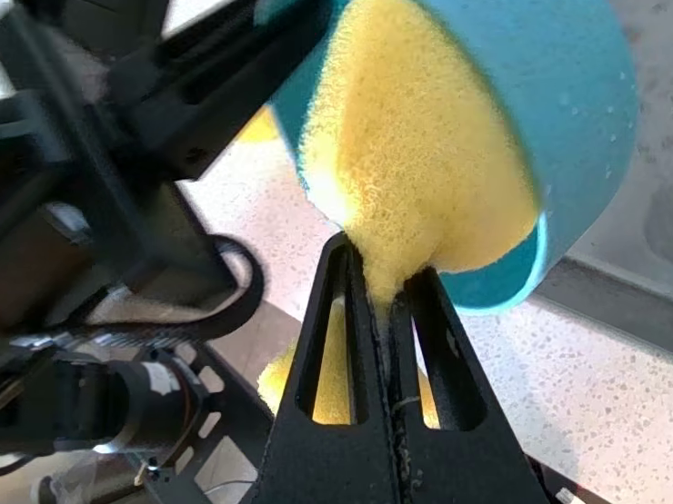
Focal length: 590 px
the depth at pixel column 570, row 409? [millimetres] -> Approximately 389 mm.
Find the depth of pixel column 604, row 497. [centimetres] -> Approximately 37.6 cm.
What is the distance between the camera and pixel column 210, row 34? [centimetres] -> Approximately 17.3 cm.
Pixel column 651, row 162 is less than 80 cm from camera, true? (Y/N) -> Y.
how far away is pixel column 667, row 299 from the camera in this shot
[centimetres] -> Approximately 54.0 cm.
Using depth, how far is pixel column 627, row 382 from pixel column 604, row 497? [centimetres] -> Approximately 7.7 cm.
